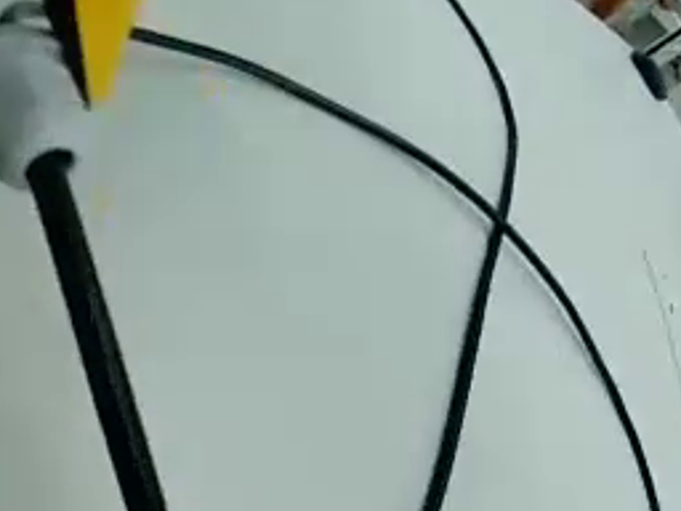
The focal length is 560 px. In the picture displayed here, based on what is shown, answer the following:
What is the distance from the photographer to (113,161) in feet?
0.659

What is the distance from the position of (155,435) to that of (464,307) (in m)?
0.171

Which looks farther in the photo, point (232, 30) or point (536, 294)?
point (536, 294)

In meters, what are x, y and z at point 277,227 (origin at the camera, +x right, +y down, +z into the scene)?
(-0.025, -0.012, 0.231)

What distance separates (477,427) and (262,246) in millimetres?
131

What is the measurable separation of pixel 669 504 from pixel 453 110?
1.092ft

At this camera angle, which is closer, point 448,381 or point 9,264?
point 9,264

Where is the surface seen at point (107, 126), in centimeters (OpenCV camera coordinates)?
(-8.7, -5.5, 20.6)

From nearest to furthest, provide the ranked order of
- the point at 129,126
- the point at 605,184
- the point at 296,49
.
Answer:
the point at 129,126 → the point at 296,49 → the point at 605,184

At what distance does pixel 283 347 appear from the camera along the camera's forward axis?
0.208 meters

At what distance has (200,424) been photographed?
17.6 cm

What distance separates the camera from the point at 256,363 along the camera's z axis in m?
0.199

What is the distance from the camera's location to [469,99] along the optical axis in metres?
0.381

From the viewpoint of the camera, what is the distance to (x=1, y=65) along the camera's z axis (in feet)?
0.260

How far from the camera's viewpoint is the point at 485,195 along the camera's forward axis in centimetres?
33.8

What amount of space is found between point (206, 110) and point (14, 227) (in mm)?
101

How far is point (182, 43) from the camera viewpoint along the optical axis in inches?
9.54
